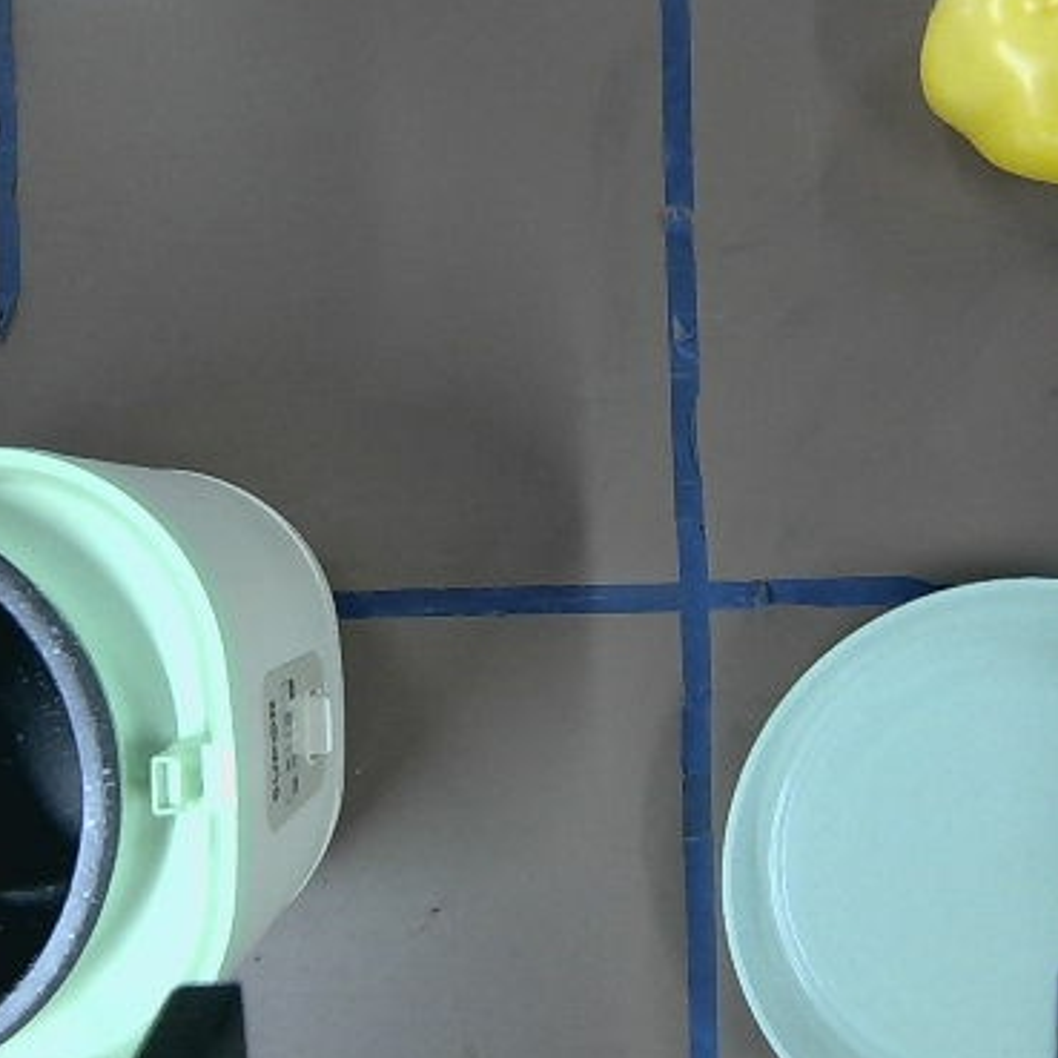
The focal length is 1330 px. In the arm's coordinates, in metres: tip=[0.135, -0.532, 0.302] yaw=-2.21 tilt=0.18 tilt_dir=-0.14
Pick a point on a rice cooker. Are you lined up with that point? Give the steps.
Rice cooker: pixel (270, 666)
Going straight down, the gripper lands at: (663, 728)
Gap right in the picture ≈ -0.104 m
Gap up in the picture ≈ 0.031 m
Picture right, in the arm's axes = (cos(yaw), sin(yaw)) = (cos(-2.21), sin(-2.21)) = (-0.597, -0.803)
Picture up, in the arm's axes = (-sin(yaw), cos(yaw)) = (0.803, -0.597)
Move = gap right * picture right + gap up * picture up = -0.104 * (-0.597, -0.803) + 0.031 * (0.803, -0.597) = (0.087, 0.065) m
Goal = tip + move = (0.135, -0.532) + (0.087, 0.065) = (0.222, -0.467) m
Distance to move = sqrt(0.087^2 + 0.065^2) = 0.109 m
Lined up (within 0.02 m)? 0.109 >= 0.02, so no
